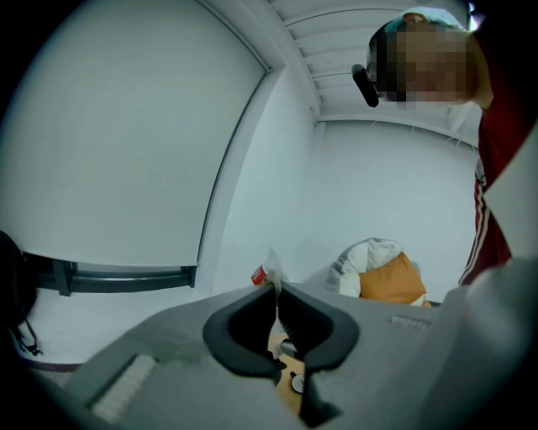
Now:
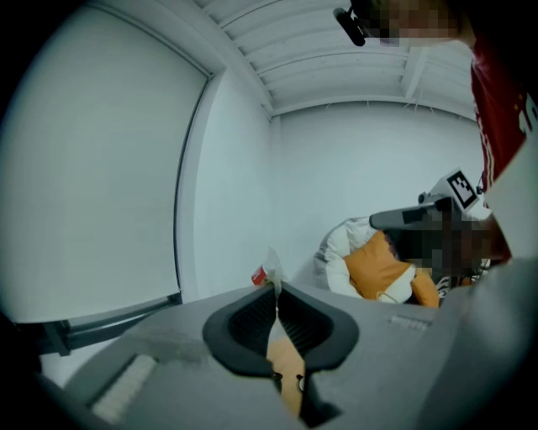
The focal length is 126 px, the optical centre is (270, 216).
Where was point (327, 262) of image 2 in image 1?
[342, 274]
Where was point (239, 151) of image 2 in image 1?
[283, 148]
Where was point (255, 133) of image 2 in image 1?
[300, 134]
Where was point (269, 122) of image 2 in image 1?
[314, 126]
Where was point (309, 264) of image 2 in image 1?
[324, 272]
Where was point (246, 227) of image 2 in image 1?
[273, 221]
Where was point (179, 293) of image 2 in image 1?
[195, 267]
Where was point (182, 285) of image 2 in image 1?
[201, 261]
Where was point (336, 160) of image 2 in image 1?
[372, 178]
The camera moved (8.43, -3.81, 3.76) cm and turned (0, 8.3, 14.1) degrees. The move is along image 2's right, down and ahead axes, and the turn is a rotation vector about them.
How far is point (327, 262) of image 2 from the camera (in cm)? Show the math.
In image 1: (342, 274)
Lens distortion: too large to triangulate
Estimated depth: about 86.7 cm
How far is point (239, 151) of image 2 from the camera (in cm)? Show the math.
In image 1: (283, 148)
Lens distortion: small
With the camera's turn undone = (283, 148) rotated by (0, -8.3, -14.1) degrees = (248, 149)
Disparity in x = 248 - 239 = 9 px, too small to triangulate
Estimated depth: about 102.2 cm
